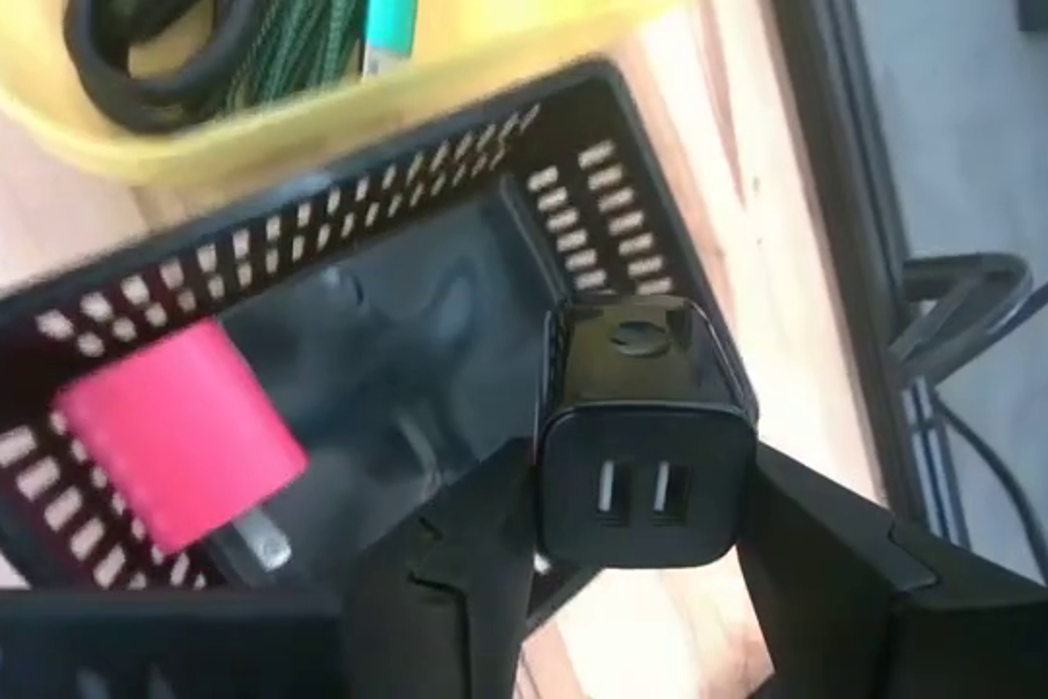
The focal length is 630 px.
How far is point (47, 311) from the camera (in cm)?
10.3
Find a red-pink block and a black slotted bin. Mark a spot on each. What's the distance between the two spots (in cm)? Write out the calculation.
Red-pink block: pixel (181, 457), depth ≈ 12.5 cm
Black slotted bin: pixel (340, 195), depth ≈ 13.0 cm
Offset across the image ≈ 6.2 cm
Depth offset = 13.0 - 12.5 = 0.5 cm
Total distance = sqrt(offset across the image^2 + depth offset^2) = sqrt(6.2^2 + 0.5^2) = 6.2 cm
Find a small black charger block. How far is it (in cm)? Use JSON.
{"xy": [635, 369], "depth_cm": 9.6}
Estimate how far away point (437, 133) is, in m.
0.131
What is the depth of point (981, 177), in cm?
195.2
